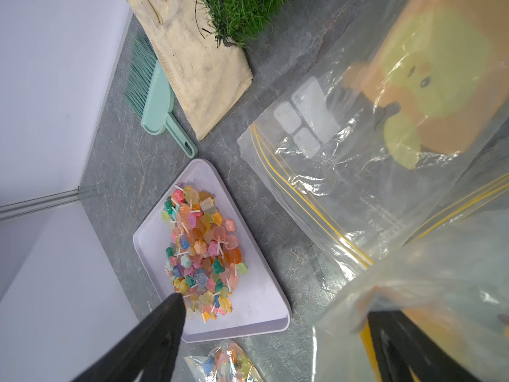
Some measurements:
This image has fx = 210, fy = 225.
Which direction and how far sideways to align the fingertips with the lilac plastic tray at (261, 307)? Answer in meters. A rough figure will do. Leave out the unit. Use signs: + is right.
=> -0.02
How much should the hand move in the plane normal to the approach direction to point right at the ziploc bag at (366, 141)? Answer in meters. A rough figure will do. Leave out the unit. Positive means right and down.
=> 0.09, -0.03
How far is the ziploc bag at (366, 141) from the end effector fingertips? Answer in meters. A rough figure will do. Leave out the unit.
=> 0.16
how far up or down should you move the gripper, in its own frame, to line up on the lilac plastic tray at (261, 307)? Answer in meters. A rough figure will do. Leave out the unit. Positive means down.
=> 0.22
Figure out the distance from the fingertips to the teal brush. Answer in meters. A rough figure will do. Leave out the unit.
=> 0.38
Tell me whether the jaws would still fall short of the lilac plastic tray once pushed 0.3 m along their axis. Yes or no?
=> No.
